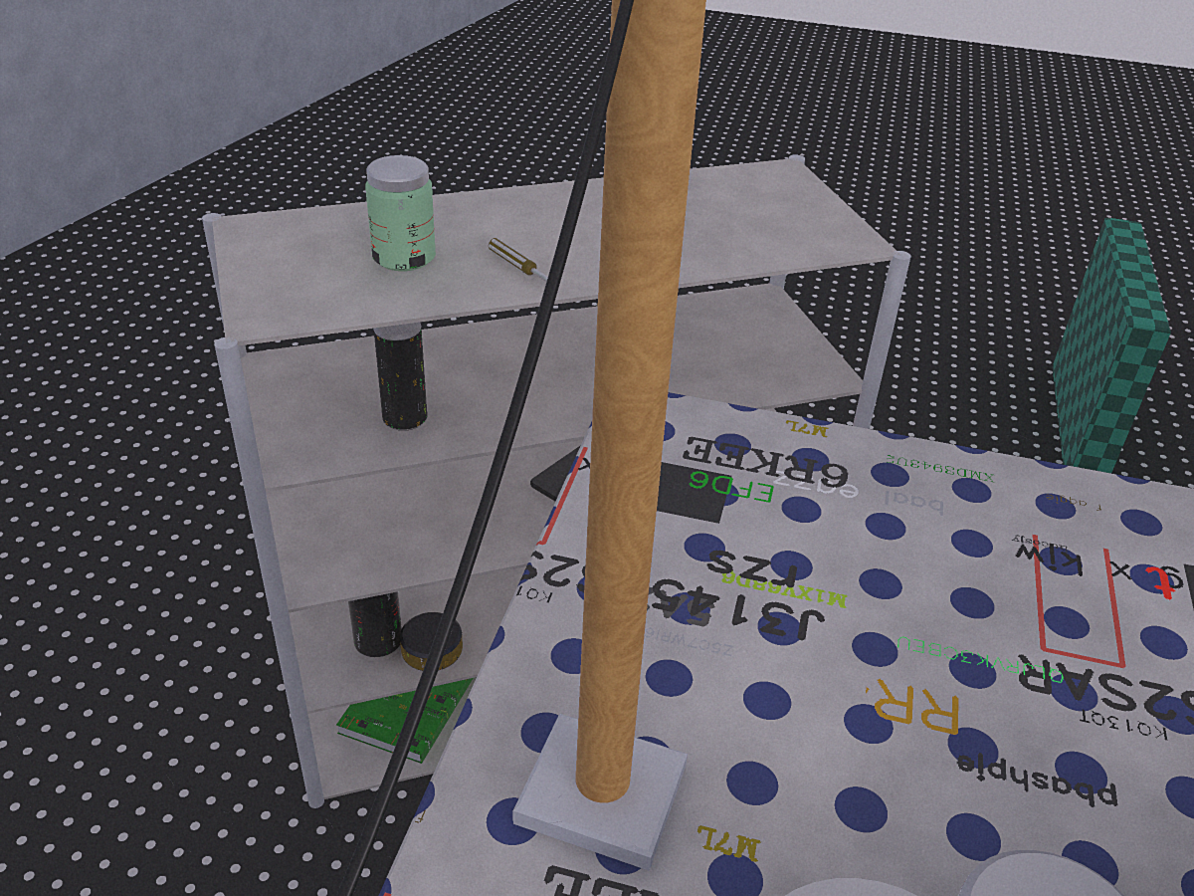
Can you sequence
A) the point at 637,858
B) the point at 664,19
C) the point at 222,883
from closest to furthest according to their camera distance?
the point at 664,19 < the point at 637,858 < the point at 222,883

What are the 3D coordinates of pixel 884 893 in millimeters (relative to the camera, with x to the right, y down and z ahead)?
(123, 191, 477)

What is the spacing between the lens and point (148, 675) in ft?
5.733

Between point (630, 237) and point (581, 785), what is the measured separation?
0.300 meters

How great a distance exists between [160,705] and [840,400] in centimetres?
147.2

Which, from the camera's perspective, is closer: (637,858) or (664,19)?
(664,19)

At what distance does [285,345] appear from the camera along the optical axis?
248.8 centimetres

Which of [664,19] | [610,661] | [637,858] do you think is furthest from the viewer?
[637,858]

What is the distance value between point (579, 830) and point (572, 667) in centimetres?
11.3

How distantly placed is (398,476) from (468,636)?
0.248m

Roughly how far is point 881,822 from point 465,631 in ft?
3.541

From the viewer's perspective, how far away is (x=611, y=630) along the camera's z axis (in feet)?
1.534

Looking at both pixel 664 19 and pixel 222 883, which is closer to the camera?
pixel 664 19

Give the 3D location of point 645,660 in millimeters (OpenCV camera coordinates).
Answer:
(28, 121, 636)

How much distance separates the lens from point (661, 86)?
1.062ft

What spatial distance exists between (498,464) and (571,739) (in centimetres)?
32.4

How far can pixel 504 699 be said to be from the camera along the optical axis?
610mm

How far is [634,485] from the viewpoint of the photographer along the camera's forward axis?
0.418 meters

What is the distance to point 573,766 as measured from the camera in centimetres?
56.0

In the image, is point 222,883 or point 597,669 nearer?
point 597,669

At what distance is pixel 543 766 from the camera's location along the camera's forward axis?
0.559 m

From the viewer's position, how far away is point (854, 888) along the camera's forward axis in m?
0.478

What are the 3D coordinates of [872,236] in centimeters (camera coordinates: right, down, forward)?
(33.1, -25.4, 133.9)
